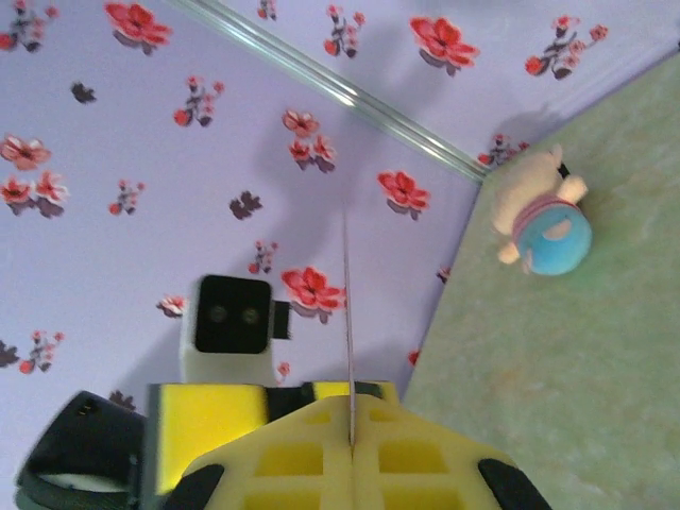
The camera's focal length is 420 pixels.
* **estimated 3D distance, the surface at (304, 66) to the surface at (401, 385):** 63.4 cm
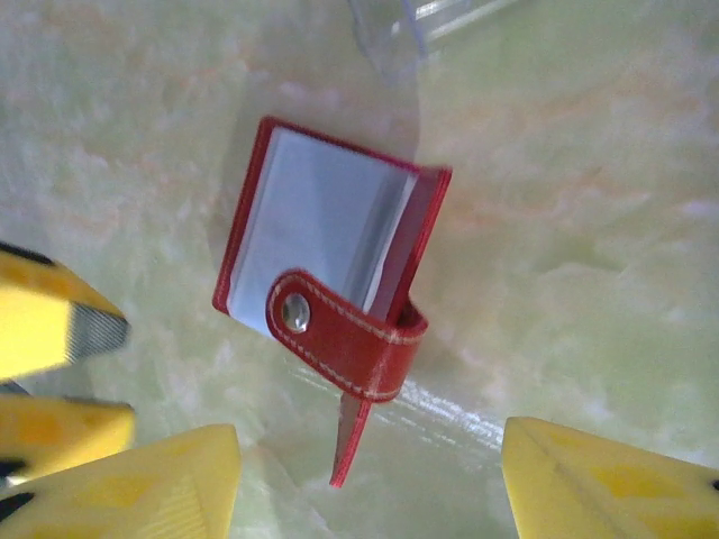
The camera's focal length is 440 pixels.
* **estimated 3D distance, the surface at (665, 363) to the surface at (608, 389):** 2.1 cm
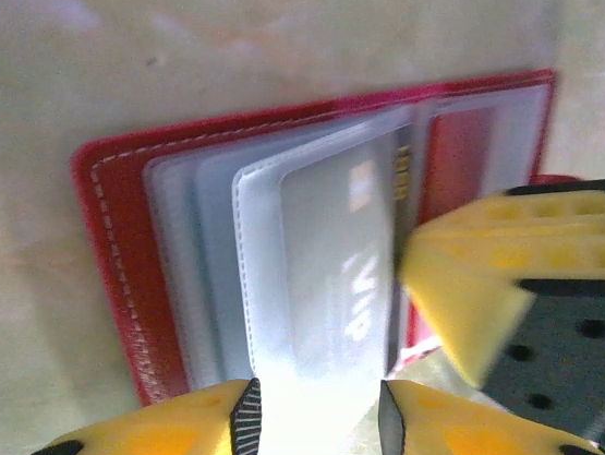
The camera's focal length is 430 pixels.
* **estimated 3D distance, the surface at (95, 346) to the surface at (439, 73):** 11.5 cm
